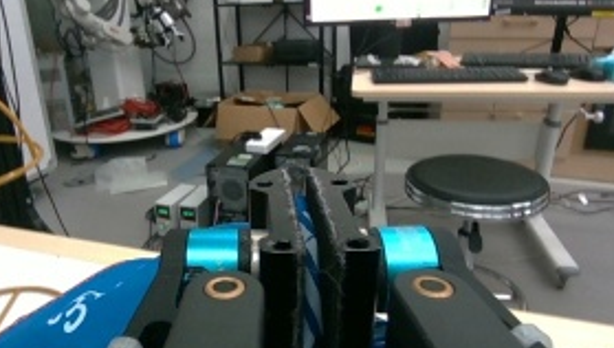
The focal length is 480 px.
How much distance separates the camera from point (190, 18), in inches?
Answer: That's 135.7 inches.
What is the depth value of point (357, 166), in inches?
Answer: Roughly 106.3 inches from the viewpoint.
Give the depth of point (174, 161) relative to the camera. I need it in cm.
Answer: That's 277.4 centimetres.
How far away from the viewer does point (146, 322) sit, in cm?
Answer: About 6.7 centimetres.
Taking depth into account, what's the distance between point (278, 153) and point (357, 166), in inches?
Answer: Just about 36.3 inches.
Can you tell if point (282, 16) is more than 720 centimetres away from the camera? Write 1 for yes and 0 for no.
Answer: 0
